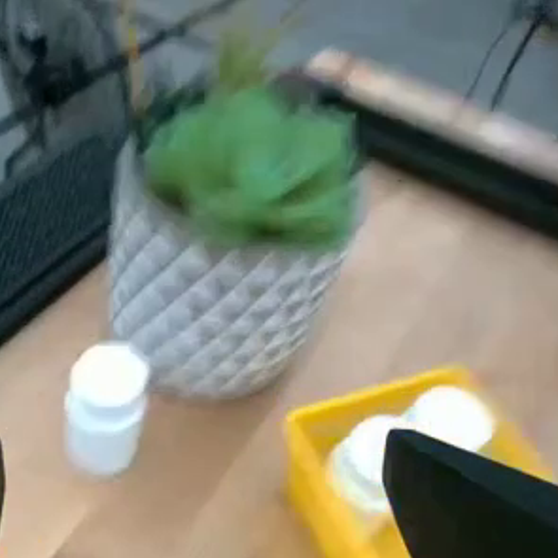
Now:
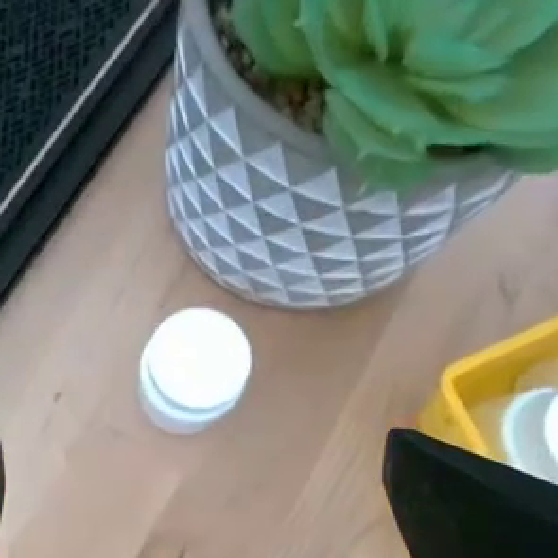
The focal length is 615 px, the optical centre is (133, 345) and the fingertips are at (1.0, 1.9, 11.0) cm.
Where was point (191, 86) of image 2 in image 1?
[138, 218]
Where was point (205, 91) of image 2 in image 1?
[148, 217]
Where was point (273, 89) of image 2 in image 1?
[177, 205]
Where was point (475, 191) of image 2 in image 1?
[316, 261]
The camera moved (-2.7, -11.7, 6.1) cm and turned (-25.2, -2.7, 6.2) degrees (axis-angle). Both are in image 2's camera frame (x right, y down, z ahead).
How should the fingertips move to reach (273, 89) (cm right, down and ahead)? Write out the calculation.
Same point in image 1: (177, 205)
Lens distortion: small
With the camera's turn undone = (177, 205) rotated by (25.2, 2.7, -6.2) degrees = (184, -144)
Disparity in y = -144 - 89 = -233 px
Pixels from centre = -144 - 345 = -489 px
Depth = (focal length * move down - pixels from centre * move ahead) / disparity = (615 * (-11.7) - (-489) * 6.1) / (-233) = (-7195.5 - (-2982.9)) / (-233) = -4212.6 / (-233) = 18.1 cm
Right of the camera = (x - centre x) * depth / focal length = (273 - 133) * 18.1 / 615 = 4.1 cm
Down from the camera = (y - centre y) * depth / focal length = (89 - 345) * 18.1 / 615 = -7.5 cm
From the fingertips = (right, down, depth) - fingertips = (4.1, -7.5, 18.1) - (1.0, 1.9, 11.0) = (3.1, -9.4, 7.1) cm
Between the fingers? no
